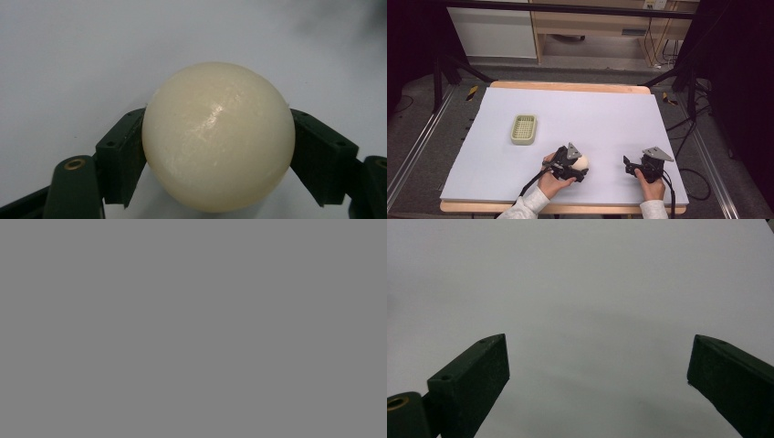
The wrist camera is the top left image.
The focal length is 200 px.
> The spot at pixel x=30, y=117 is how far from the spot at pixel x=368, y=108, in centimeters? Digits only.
24.4
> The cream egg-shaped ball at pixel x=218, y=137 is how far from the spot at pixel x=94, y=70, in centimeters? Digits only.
13.0
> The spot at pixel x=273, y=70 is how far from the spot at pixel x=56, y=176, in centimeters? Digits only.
15.5
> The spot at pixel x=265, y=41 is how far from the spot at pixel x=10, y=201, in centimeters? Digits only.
21.1
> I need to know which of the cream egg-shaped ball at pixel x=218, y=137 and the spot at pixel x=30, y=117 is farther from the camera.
spot at pixel x=30, y=117
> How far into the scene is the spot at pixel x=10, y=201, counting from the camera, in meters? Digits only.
0.115
